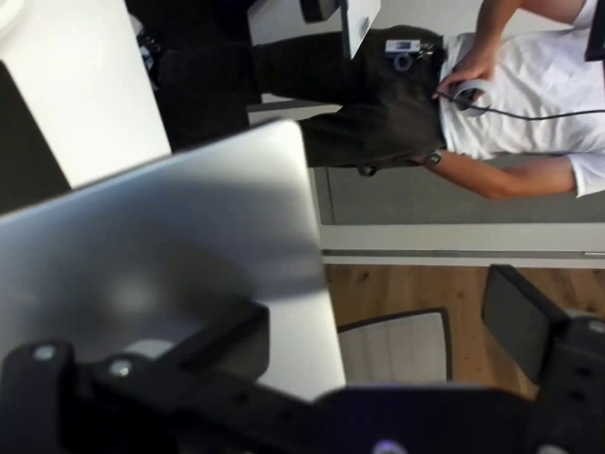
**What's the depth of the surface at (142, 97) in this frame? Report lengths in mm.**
371 mm from the camera.

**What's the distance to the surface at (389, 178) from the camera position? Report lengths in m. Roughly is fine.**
About 2.38 m from the camera.

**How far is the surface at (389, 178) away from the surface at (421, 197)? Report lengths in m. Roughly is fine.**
That's roughly 0.19 m.

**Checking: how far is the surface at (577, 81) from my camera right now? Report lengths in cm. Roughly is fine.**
About 111 cm.

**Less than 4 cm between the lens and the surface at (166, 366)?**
nope

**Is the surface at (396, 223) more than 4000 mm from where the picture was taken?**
nope

